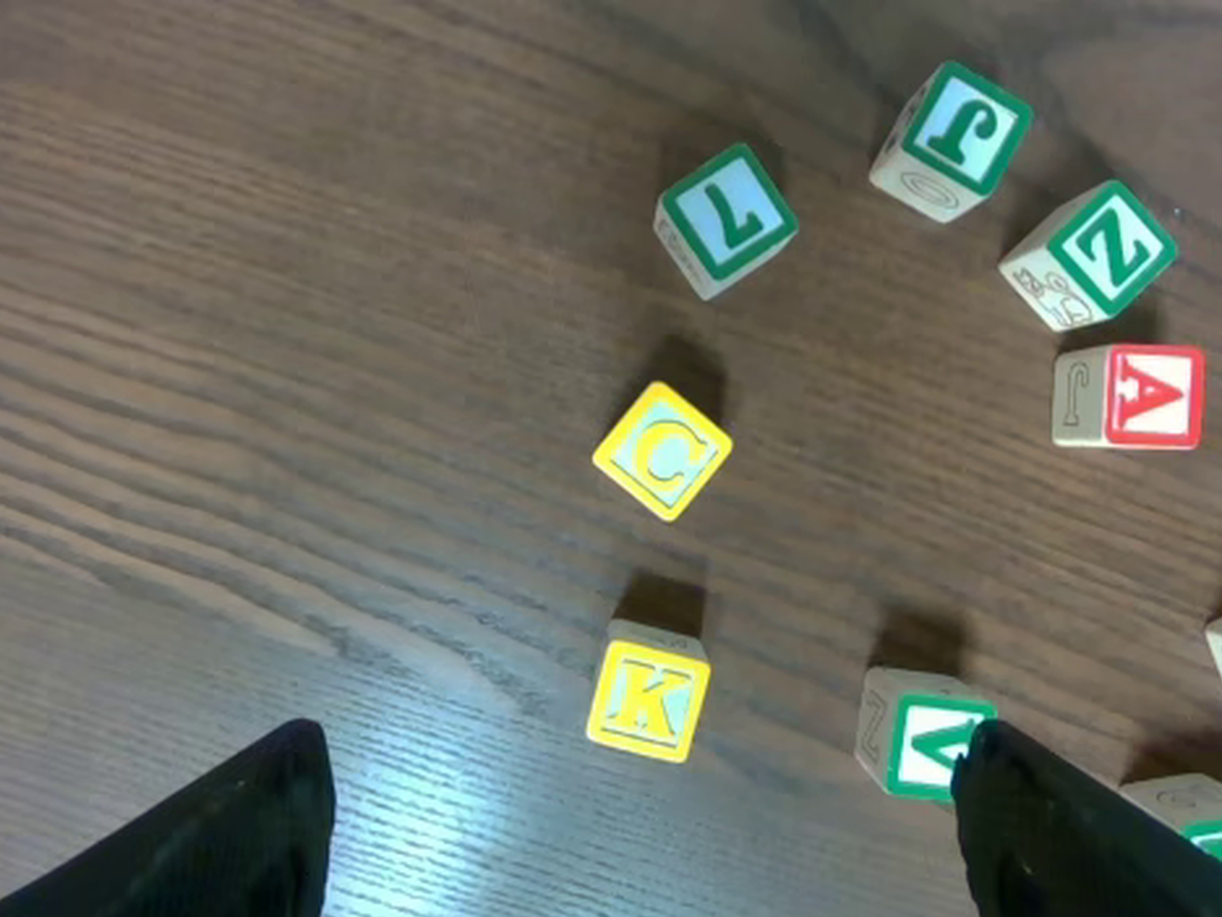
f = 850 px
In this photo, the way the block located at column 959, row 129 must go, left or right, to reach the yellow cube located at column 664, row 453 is left.
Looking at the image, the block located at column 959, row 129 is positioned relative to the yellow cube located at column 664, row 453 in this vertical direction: up.
